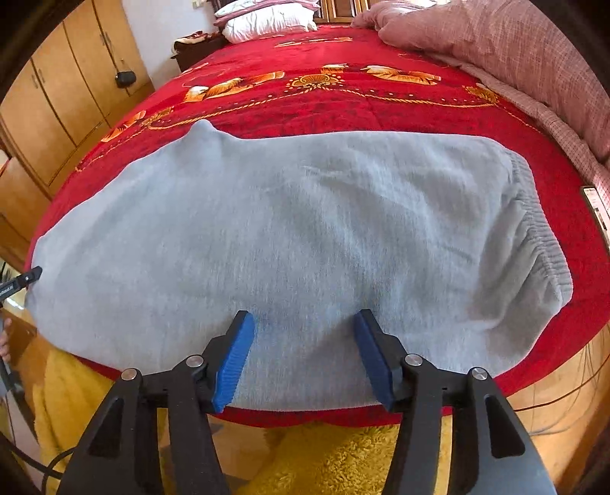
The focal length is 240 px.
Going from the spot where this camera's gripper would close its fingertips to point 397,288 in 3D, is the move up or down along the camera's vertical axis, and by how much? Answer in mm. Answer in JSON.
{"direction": "up", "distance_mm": 21}

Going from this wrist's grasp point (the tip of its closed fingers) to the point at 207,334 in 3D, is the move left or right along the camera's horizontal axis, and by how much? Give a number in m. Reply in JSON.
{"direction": "left", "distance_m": 0.053}

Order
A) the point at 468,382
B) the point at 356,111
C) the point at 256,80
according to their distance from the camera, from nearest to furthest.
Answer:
the point at 468,382 < the point at 356,111 < the point at 256,80

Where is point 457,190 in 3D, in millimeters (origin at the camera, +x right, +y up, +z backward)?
(88, 38, -112)

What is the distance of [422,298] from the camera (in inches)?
4.04

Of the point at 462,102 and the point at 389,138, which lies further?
the point at 462,102

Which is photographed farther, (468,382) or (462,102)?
(462,102)

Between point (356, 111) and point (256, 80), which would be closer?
point (356, 111)

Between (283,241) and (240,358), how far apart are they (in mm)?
66

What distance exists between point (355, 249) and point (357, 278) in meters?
0.015

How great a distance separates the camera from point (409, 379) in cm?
6.6

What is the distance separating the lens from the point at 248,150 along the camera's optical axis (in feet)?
0.540

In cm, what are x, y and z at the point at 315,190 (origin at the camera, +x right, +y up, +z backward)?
(0.6, 3.9, -13.5)

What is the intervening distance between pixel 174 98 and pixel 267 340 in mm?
513

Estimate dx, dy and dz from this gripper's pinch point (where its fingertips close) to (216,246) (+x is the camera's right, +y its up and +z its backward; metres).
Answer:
(-0.055, 0.042, -0.004)

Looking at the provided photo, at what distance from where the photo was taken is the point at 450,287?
10.1 cm

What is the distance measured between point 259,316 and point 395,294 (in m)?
0.067

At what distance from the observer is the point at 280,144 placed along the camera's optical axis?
15.9 cm

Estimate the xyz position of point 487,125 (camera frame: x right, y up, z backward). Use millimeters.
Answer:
(219, 157, -186)

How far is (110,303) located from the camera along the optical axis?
12.7 centimetres

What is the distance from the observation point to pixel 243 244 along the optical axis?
13.1 cm

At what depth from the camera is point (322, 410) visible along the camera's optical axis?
9.2 cm

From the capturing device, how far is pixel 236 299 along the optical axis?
0.118 metres

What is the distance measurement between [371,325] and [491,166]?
127mm

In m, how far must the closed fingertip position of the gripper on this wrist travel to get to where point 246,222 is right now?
0.068

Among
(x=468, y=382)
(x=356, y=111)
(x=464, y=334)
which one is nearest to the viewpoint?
(x=468, y=382)
